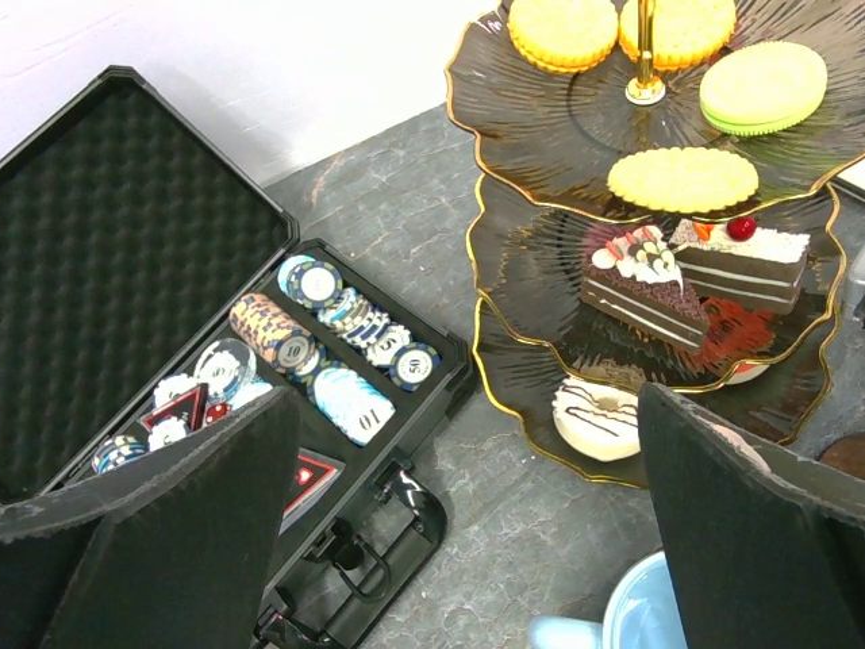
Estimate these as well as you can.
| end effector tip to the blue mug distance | 19.8 cm |
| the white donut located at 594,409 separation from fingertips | 25.1 cm |
